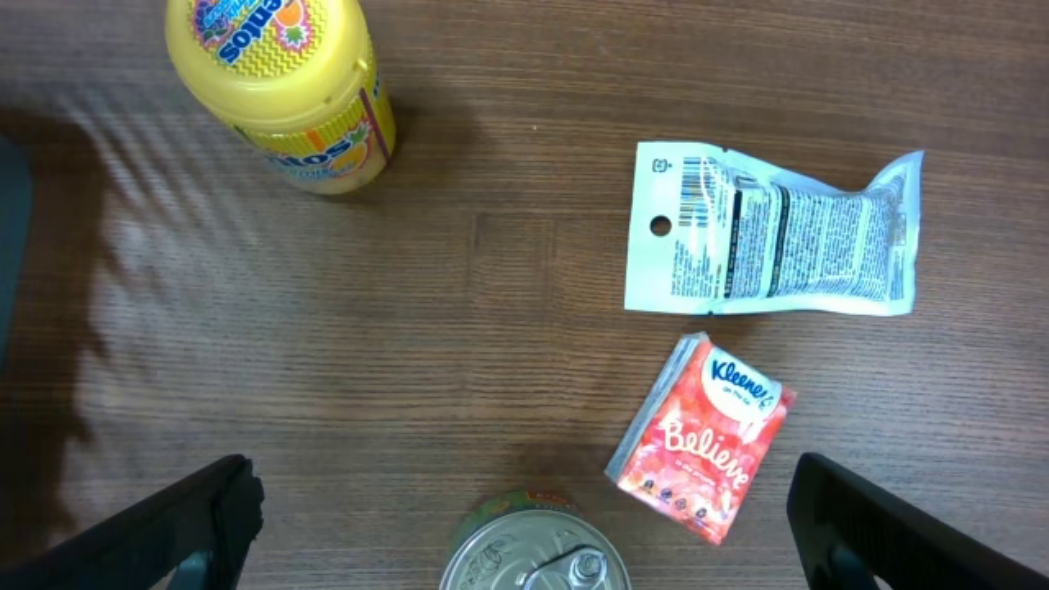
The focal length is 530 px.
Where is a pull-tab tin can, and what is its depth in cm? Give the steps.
Location: (530, 548)
Endpoints: (456, 540), (607, 540)
Size in pixels = 607 - 456 = 151 px
Real size ≈ 5.8 cm
Depth = focal length * real size / size in pixels = 530 * 5.8 / 151 = 20.4 cm
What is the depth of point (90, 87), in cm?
23.5
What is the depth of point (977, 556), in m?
0.060
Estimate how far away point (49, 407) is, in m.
0.220
